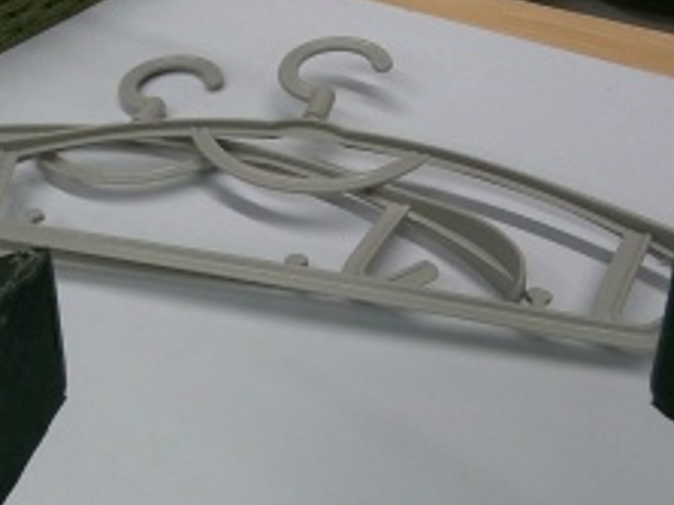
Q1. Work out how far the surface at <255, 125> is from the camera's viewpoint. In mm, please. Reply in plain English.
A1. From where the picture was taken, the surface at <255, 125> is about 337 mm away.

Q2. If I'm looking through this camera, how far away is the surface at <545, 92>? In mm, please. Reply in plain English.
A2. The surface at <545, 92> has a depth from the camera of 387 mm.

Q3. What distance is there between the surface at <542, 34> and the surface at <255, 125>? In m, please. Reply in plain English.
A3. The segment joining the surface at <542, 34> and the surface at <255, 125> has a length of 0.239 m.

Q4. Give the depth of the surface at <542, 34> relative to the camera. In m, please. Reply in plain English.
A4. The estimated depth of the surface at <542, 34> from the camera is 0.461 m.

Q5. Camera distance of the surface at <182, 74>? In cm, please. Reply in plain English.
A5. The surface at <182, 74> is at a depth of 41.7 cm.

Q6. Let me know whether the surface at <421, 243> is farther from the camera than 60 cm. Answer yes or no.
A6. no

